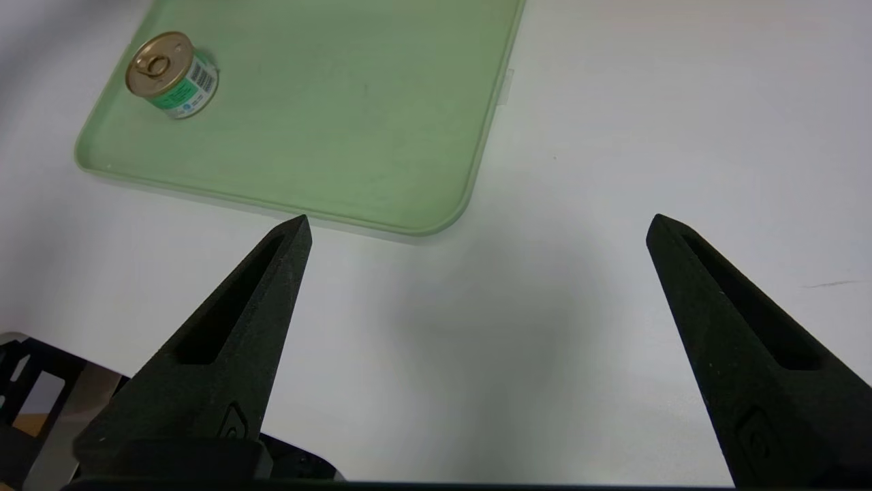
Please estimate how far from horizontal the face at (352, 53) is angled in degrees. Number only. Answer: 1
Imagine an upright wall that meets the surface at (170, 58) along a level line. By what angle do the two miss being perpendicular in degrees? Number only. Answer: 4
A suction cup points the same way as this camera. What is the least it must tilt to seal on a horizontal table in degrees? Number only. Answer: 25
